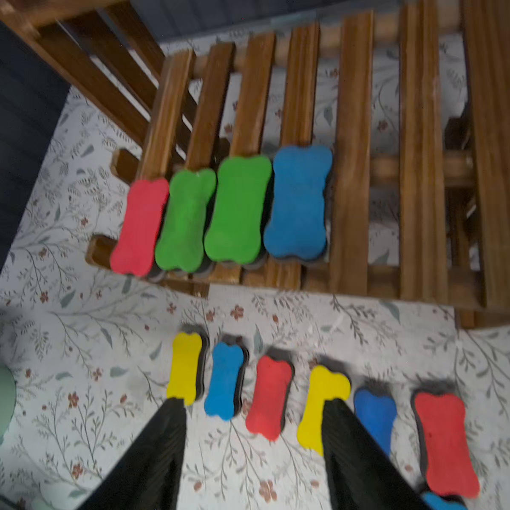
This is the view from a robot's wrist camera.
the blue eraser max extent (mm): 69
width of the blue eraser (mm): 33
